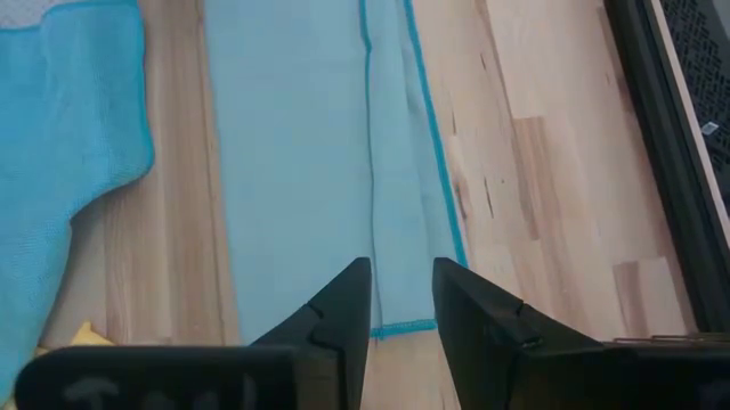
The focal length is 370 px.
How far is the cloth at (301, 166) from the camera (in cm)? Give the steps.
Actual size ≈ 16.0 cm
Endpoints: (223, 175), (441, 152)
Size in the image = sqrt((441 - 223)^2 + (175 - 152)^2) = 219 px
Distance = focal length * actual size / size in the image = 370 * 16.0 / 219 = 27.0 cm
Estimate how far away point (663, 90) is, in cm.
26.7
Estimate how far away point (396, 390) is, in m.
0.244
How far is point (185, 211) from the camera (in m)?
0.263
